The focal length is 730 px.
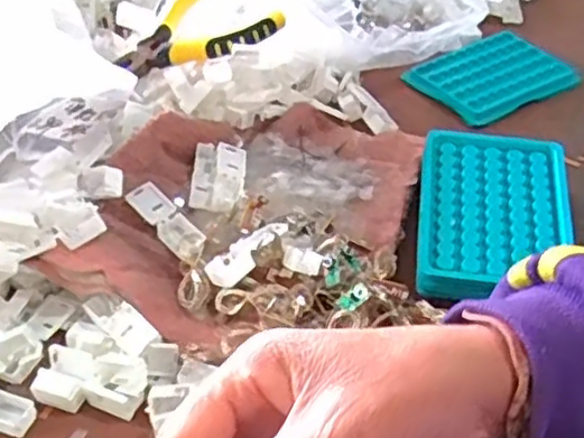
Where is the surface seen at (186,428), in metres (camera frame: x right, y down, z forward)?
(-0.034, 0.068, 0.234)

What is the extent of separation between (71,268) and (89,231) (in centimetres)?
2.5

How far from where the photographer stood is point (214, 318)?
434mm

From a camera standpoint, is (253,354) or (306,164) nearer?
(253,354)

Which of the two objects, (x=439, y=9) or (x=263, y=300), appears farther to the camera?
(x=439, y=9)

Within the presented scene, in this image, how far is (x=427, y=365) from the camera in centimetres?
23.3

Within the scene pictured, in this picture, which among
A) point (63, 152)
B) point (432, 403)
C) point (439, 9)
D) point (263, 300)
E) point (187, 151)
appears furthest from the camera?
point (439, 9)

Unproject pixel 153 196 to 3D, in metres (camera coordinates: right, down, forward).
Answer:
(-0.087, -0.013, 0.466)

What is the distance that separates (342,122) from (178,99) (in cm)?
12.8

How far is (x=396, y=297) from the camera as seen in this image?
1.389 ft

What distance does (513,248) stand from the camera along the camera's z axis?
0.458 m

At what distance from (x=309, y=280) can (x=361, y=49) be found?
0.226 meters

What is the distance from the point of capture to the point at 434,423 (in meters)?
0.229

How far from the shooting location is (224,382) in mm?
238

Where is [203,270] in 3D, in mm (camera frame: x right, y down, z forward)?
(-52, 31, 435)

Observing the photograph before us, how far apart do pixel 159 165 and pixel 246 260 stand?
0.334ft

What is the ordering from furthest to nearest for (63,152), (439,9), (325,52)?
(439,9)
(325,52)
(63,152)

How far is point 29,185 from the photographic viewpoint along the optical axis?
441 mm

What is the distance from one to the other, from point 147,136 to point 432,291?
21.5cm

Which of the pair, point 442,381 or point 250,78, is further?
point 250,78

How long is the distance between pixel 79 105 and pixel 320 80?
222 millimetres

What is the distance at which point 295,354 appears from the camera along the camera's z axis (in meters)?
0.239

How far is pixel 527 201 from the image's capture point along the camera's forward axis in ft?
1.588
